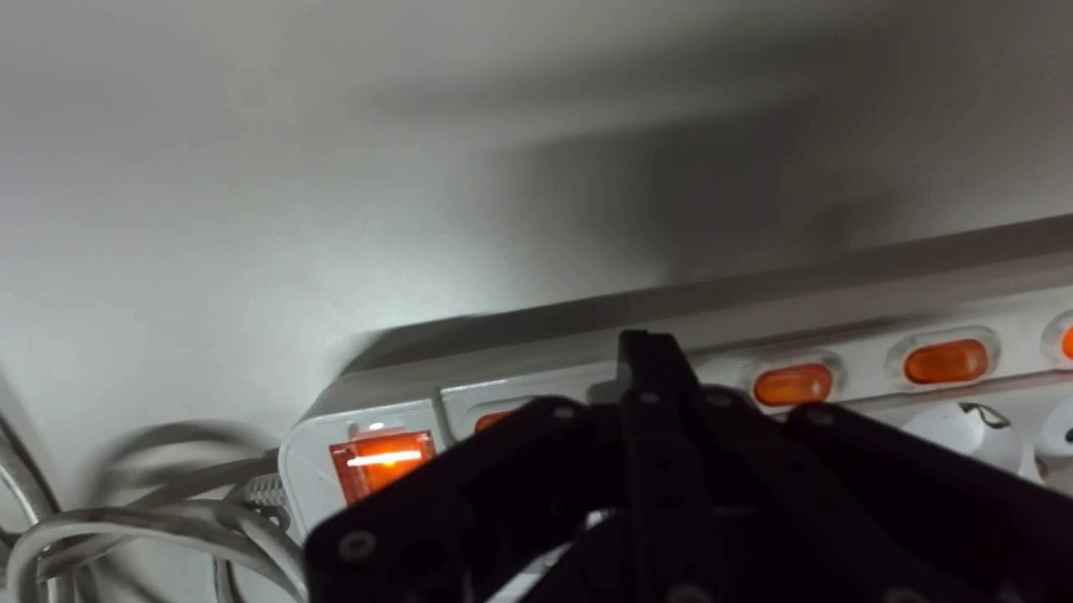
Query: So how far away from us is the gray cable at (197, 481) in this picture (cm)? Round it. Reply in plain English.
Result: In this image, the depth of the gray cable at (197, 481) is roughly 24 centimeters.
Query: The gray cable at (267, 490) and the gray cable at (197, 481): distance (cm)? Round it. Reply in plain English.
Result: The Euclidean distance from the gray cable at (267, 490) to the gray cable at (197, 481) measures 4 centimeters.
